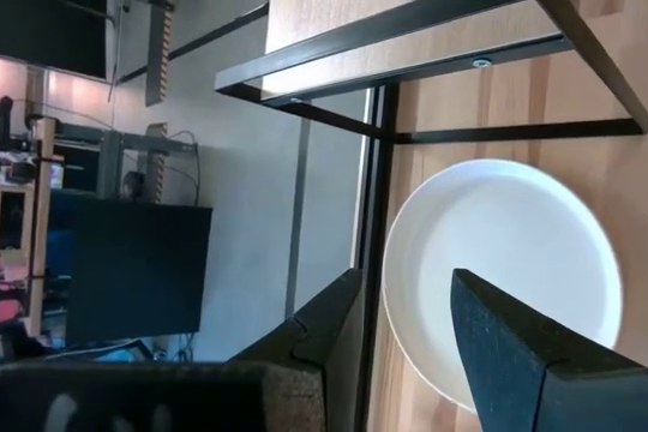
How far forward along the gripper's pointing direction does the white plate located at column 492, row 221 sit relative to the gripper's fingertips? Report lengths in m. ~0.188 meters.
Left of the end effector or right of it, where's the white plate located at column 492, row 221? Right.
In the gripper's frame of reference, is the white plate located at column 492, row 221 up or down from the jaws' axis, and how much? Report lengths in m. 0.050 meters down.
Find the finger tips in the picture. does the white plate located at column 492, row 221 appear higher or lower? Higher.
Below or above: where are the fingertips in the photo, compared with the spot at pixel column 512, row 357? Above.
